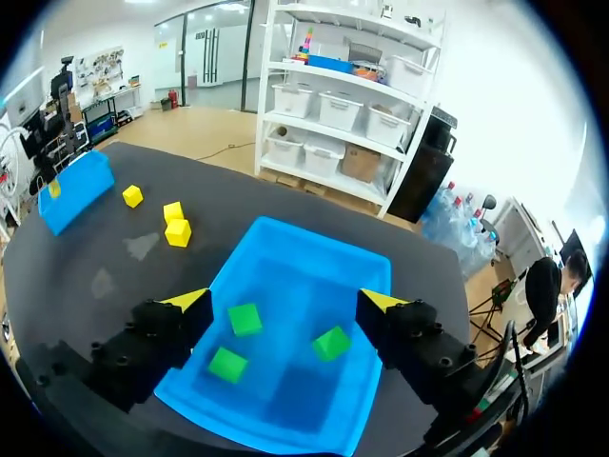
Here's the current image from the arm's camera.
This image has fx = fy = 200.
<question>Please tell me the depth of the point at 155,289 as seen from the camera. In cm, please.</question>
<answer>21.8cm.</answer>
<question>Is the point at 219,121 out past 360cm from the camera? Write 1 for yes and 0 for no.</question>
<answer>0</answer>
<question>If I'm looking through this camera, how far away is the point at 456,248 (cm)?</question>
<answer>95.3cm.</answer>
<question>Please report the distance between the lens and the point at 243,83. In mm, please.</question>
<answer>2537mm.</answer>
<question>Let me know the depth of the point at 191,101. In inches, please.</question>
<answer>114.0in.</answer>
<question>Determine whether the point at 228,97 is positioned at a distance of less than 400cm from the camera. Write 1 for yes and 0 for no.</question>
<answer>1</answer>
